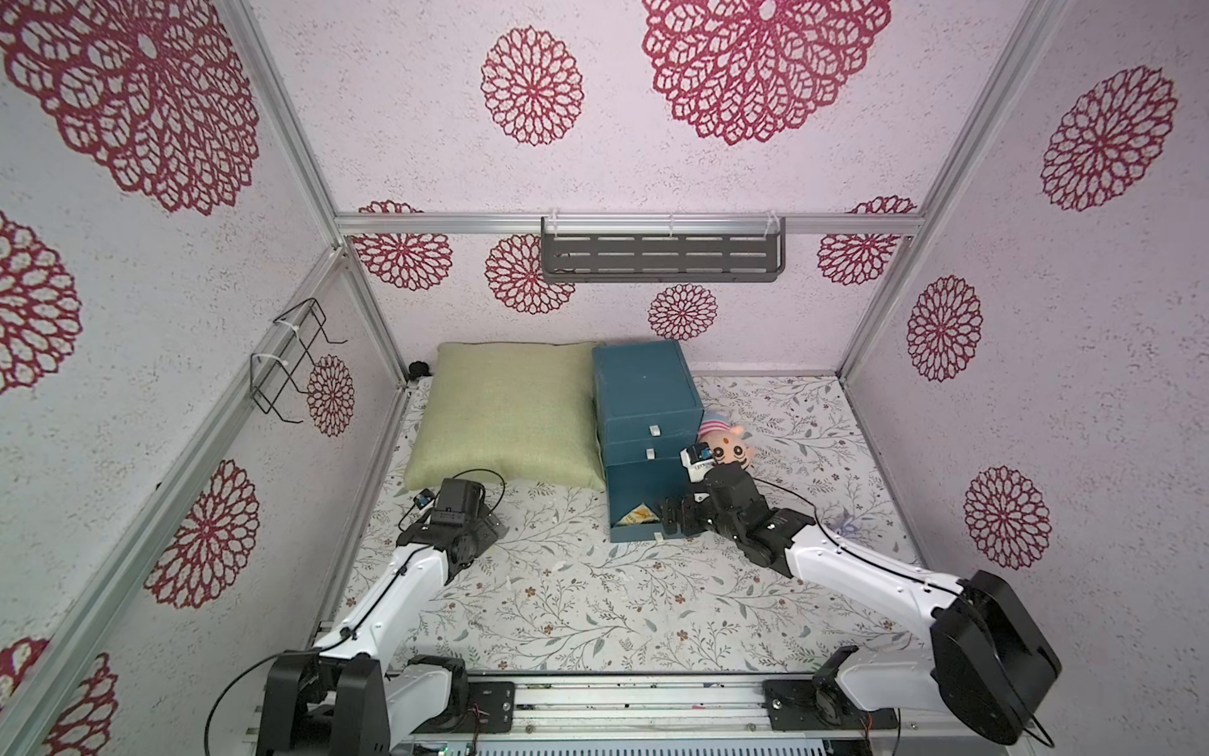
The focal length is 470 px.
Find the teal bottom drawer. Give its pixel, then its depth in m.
(650, 483), 0.953 m
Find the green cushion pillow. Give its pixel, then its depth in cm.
(535, 419), 98.8 cm
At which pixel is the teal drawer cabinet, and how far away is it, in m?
(648, 399), 0.894 m
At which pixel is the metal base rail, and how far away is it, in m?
(828, 709), 0.664 m
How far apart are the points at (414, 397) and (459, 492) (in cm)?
60.6
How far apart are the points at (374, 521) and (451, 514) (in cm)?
39.5
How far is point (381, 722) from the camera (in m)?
0.430
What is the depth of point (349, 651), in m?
0.437
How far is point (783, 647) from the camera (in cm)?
81.9
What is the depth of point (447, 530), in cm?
63.0
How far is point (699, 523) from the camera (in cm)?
76.7
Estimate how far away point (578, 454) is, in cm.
97.2
